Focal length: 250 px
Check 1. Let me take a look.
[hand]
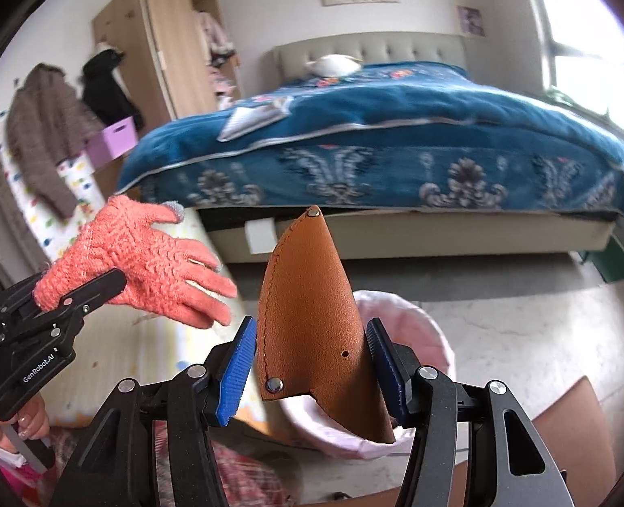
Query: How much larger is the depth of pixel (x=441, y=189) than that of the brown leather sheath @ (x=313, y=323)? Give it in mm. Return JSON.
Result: {"estimate_mm": 373}
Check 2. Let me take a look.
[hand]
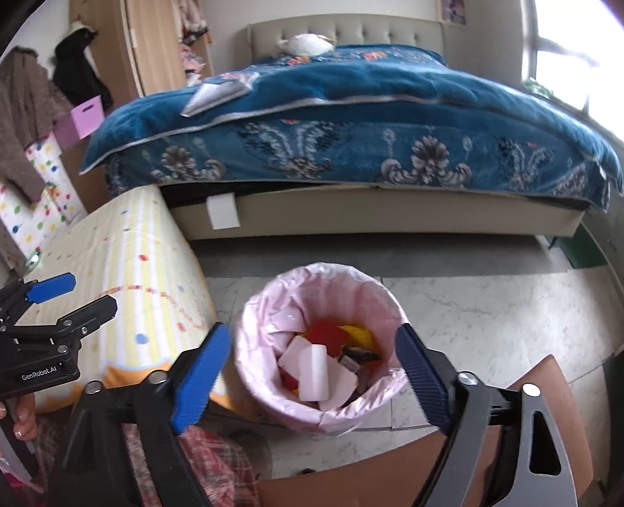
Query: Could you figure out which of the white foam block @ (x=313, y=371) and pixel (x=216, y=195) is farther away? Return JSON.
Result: {"estimate": "pixel (x=216, y=195)"}
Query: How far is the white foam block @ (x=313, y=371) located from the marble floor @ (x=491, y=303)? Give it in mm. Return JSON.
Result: {"estimate_mm": 603}
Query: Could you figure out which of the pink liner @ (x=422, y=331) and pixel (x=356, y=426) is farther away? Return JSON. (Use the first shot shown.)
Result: {"estimate": "pink liner @ (x=422, y=331)"}
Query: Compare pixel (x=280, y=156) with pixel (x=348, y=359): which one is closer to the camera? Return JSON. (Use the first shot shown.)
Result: {"estimate": "pixel (x=348, y=359)"}
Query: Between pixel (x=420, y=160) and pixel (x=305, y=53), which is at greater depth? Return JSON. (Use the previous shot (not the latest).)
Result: {"estimate": "pixel (x=305, y=53)"}
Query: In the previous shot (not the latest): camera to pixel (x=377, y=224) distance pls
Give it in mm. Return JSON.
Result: {"estimate_mm": 617}
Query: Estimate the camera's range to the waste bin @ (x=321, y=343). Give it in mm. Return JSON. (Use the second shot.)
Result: {"estimate_mm": 466}
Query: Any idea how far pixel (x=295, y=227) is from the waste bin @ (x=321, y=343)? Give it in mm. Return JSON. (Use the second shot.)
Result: {"estimate_mm": 346}
